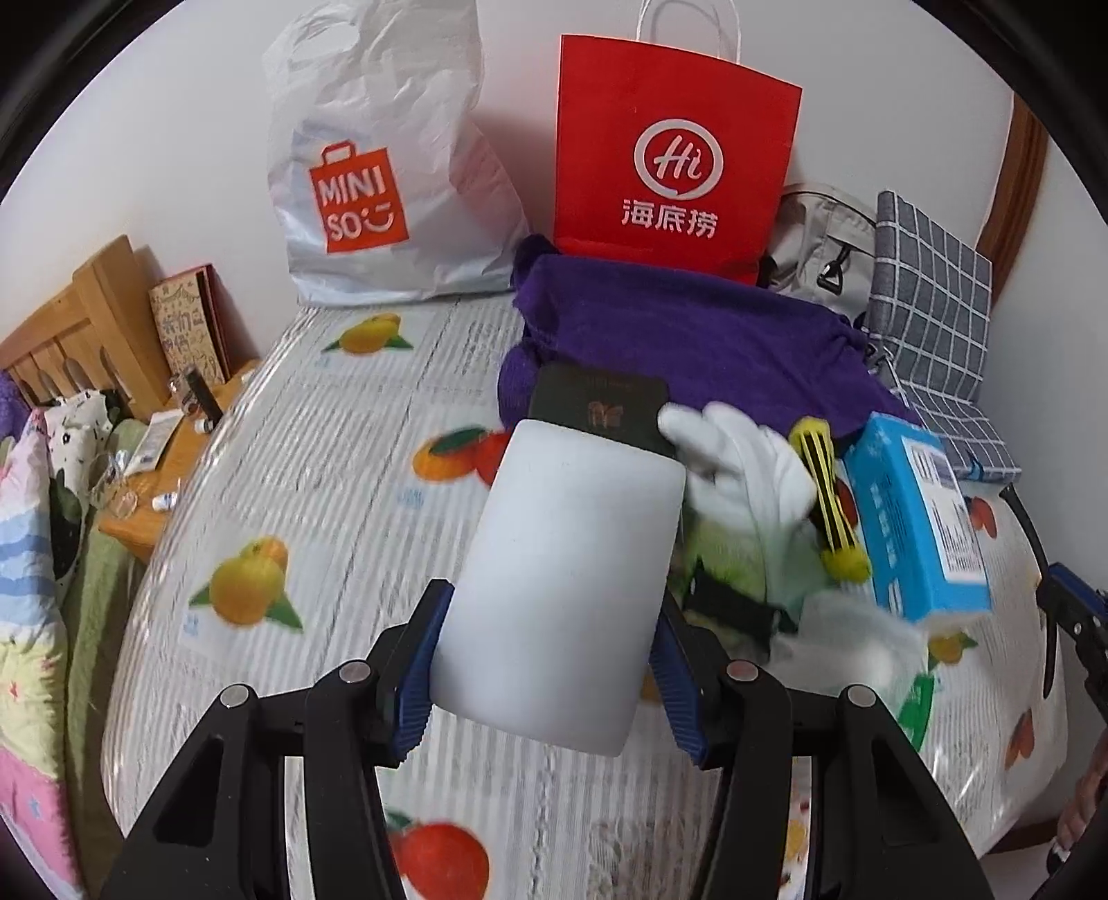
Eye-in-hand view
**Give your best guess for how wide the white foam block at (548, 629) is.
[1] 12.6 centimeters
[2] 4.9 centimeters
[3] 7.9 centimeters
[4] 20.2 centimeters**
2

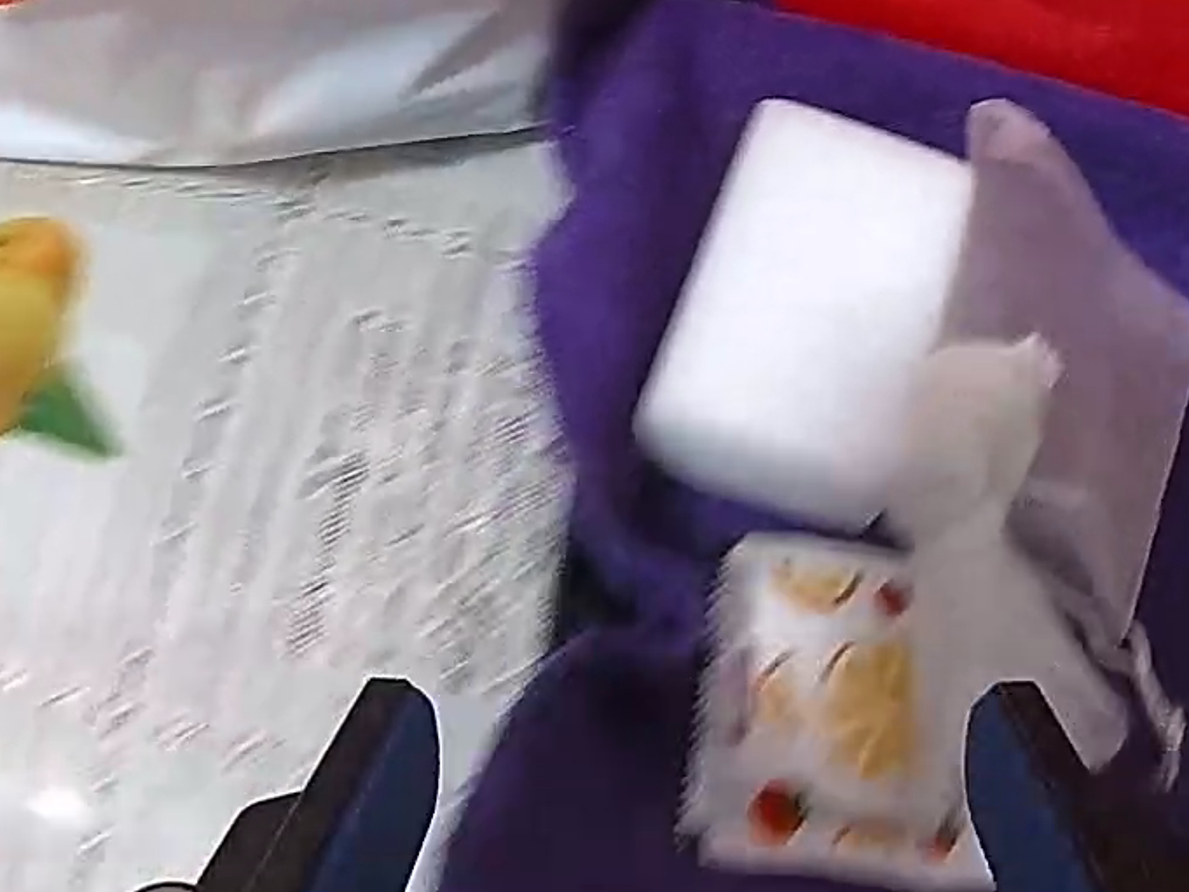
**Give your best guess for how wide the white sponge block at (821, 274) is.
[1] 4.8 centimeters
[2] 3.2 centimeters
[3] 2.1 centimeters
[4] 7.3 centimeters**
1

